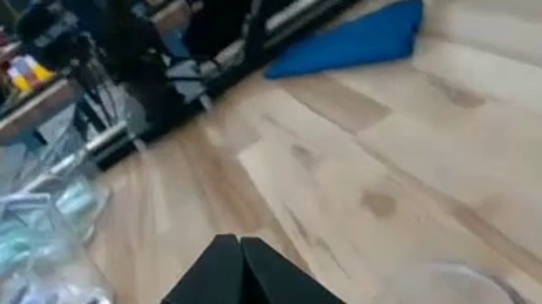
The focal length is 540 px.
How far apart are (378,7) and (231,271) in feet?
2.184

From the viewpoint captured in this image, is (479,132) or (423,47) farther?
(423,47)

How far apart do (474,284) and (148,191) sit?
15.74 inches

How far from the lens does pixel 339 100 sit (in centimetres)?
53.5

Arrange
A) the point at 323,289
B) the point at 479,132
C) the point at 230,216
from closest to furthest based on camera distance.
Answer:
the point at 323,289, the point at 479,132, the point at 230,216

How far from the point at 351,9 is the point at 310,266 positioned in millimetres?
487

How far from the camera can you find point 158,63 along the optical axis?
2.365 feet

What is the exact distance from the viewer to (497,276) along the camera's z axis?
282 millimetres

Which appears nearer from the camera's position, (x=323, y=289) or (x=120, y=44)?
(x=323, y=289)

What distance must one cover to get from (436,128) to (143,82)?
16.85 inches

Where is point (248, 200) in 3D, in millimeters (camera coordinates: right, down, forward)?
(-21, 42, 465)

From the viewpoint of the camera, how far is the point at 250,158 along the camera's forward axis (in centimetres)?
52.9

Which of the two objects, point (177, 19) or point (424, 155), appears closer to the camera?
point (424, 155)

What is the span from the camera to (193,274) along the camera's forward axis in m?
0.085

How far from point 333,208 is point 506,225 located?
0.120 metres

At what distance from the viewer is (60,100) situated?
1828 millimetres

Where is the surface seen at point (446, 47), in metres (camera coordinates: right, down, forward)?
(0.152, -0.092, 0.505)

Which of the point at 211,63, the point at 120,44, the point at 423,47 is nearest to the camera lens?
the point at 423,47

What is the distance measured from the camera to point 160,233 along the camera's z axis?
1.650 feet

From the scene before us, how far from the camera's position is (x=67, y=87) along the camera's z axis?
1.759 metres

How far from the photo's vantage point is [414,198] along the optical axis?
361 mm

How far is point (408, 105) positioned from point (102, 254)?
32.6 centimetres

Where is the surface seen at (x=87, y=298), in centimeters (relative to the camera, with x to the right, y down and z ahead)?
(-16.0, 12.7, 44.7)
